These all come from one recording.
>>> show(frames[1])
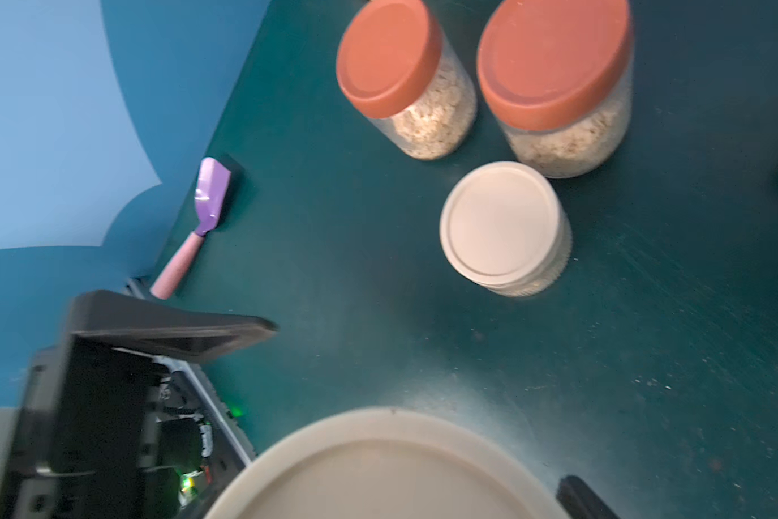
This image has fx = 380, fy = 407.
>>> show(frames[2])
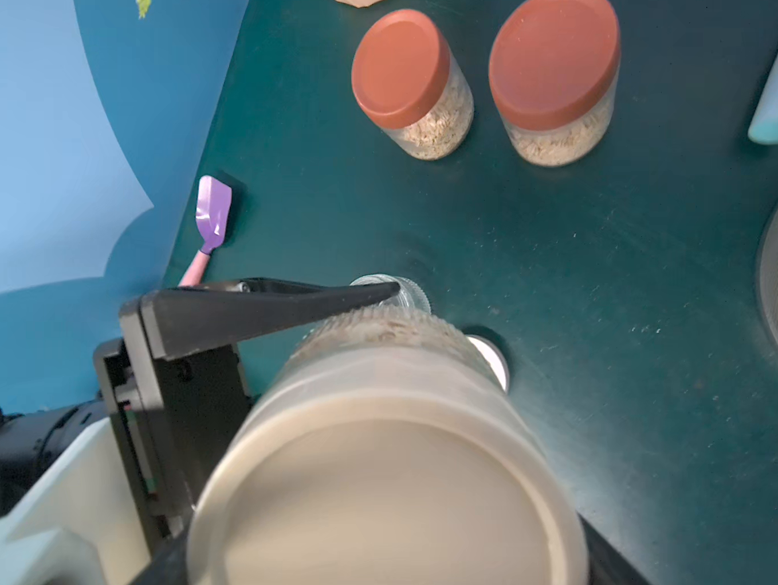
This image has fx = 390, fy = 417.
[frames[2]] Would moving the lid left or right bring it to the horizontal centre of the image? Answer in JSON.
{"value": "left"}
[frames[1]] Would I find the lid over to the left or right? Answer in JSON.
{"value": "right"}
